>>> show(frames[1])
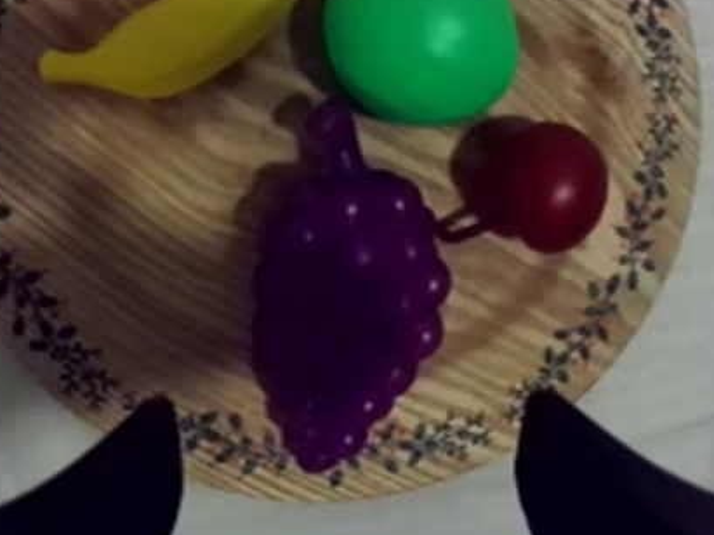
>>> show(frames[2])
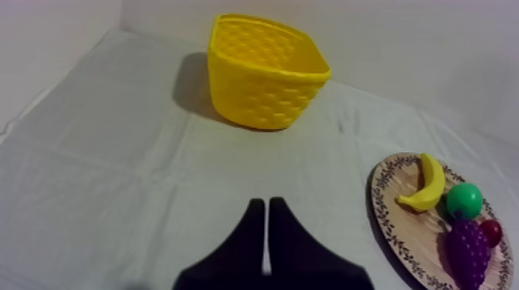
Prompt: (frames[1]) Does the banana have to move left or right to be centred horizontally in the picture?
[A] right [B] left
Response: A

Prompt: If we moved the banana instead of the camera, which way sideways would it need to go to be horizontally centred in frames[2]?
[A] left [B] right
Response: A

